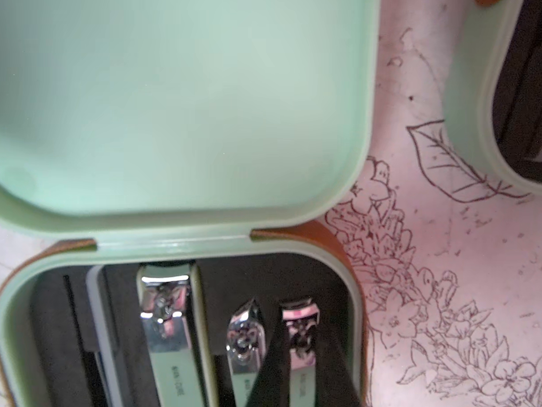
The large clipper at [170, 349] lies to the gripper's left.
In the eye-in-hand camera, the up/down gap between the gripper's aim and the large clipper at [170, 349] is 0.003 m down.
